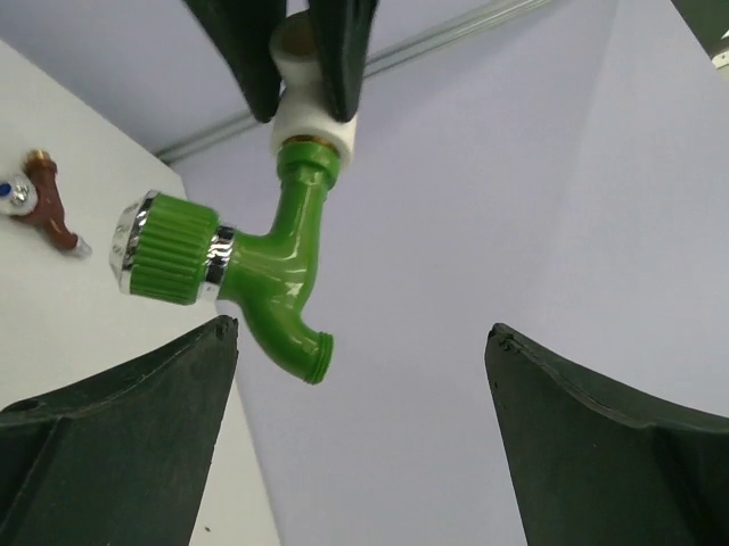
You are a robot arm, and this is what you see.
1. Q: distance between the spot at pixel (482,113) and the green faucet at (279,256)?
It comes to 687 millimetres.
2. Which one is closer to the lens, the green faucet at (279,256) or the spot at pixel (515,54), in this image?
The green faucet at (279,256) sits closer.
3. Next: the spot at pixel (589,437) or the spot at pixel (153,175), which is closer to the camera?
The spot at pixel (589,437) is nearer.
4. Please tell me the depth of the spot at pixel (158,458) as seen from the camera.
Roughly 95 millimetres.
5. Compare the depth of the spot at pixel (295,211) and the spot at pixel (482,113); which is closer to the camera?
The spot at pixel (295,211), it seems.
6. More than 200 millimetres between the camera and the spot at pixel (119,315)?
yep
